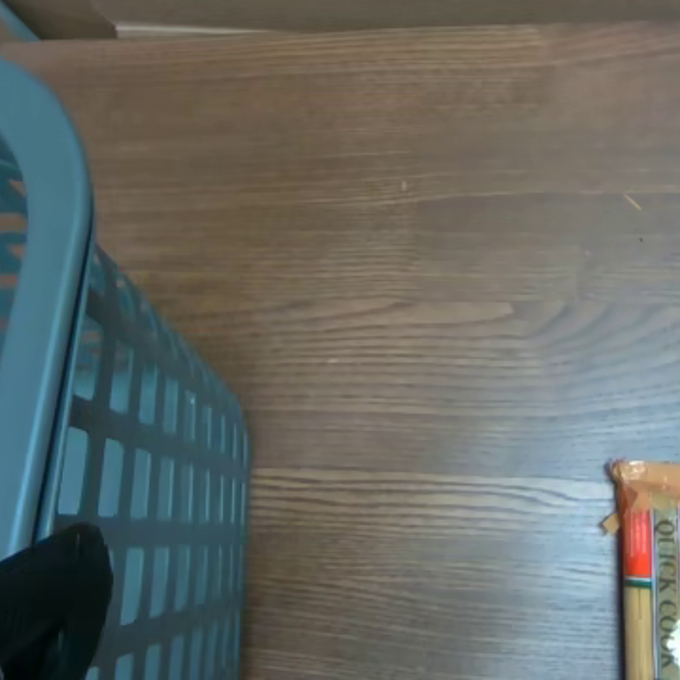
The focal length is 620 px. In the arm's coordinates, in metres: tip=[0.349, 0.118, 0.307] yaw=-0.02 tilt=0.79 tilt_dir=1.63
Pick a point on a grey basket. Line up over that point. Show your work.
Grey basket: pixel (29, 414)
Where the gripper would land: (462, 556)
Gap right in the image ≈ -0.100 m
Gap up in the image ≈ 0.032 m
Image right, in the arm's axes = (cos(yaw), sin(yaw)) = (cos(-0.02), sin(-0.02)) = (1.000, -0.020)
Image up, in the arm's axes = (-sin(yaw), cos(yaw)) = (0.020, 1.000)
Move = gap right · image right + gap up · image up = -0.100 · (1.000, -0.020) + 0.032 · (0.020, 1.000) = (-0.099, 0.034) m
New position = tip + move = (0.349, 0.118) + (-0.099, 0.034) = (0.250, 0.152) m
Distance to move = √((-0.099)² + 0.034²) = 0.105 m
Lined up before the move (within 0.02 m)? 0.105 ≥ 0.02, so no
